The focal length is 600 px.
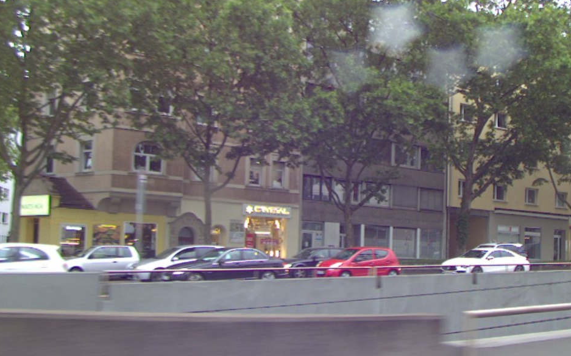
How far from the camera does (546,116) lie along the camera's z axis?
34830mm

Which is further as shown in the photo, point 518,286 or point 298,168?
point 298,168

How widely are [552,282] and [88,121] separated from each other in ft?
74.7

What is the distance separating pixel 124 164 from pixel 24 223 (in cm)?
649

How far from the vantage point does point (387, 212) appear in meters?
43.7

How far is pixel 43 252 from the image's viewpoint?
18617 millimetres

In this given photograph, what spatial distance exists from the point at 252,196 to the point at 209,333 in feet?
87.9

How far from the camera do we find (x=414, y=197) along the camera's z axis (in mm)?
45142

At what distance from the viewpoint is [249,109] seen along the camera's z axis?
27.3m

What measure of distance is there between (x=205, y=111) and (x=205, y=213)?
198 inches

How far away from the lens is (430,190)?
46.0 metres

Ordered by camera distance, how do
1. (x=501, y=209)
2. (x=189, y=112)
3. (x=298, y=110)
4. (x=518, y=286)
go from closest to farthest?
(x=518, y=286) < (x=298, y=110) < (x=189, y=112) < (x=501, y=209)

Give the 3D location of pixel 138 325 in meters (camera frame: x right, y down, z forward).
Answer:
(-2.82, 2.71, 11.30)

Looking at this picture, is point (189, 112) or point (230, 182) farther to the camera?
point (230, 182)

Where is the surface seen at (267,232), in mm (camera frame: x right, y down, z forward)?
(-1332, 3789, 43027)

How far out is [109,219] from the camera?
34.5 meters

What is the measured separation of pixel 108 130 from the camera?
34.2 meters

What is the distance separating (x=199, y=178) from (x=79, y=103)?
32.0 ft

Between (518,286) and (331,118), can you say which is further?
(331,118)

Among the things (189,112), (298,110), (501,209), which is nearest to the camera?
(298,110)

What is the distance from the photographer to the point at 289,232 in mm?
39761

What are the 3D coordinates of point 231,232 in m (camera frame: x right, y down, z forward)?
(-3.39, 3.33, 37.88)

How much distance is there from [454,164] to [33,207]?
26018mm
